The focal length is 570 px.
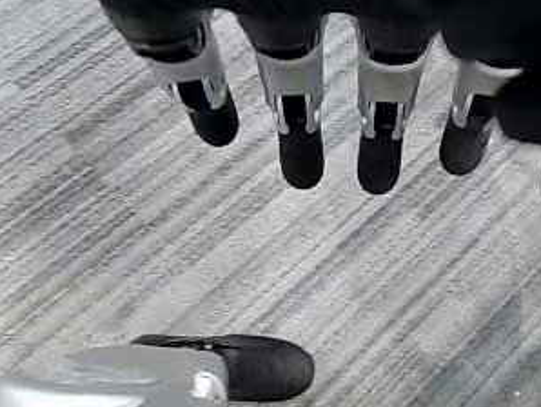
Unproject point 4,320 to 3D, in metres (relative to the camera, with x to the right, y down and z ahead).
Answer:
(-0.243, 0.112, 0.563)

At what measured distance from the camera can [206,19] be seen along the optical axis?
12.7 centimetres

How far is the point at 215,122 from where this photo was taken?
17.9 cm

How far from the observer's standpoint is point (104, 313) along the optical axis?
0.575 meters

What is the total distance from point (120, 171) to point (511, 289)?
1.484ft

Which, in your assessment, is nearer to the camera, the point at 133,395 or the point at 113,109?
the point at 133,395

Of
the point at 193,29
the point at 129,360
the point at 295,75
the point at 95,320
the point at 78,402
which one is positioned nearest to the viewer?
the point at 193,29

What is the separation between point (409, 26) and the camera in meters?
0.124

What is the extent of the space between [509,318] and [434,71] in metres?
0.310

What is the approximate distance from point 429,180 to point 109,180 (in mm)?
345

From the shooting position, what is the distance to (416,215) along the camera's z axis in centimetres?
64.2

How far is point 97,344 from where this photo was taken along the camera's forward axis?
0.566 metres

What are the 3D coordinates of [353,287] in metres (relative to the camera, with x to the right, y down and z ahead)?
(0.090, 0.093, 0.614)

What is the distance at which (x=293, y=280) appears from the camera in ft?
1.991

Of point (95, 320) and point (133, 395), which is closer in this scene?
point (133, 395)

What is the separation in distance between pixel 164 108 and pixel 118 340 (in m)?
0.239

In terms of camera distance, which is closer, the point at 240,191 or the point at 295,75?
the point at 295,75

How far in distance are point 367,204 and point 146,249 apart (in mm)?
240

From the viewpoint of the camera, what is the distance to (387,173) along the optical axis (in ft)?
0.657

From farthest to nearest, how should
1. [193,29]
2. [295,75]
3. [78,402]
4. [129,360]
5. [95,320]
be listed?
[95,320]
[129,360]
[78,402]
[295,75]
[193,29]

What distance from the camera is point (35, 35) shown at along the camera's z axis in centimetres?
62.0

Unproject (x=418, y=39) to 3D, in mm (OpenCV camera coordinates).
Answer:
(34, -38, 133)

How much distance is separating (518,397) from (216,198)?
41.1 cm
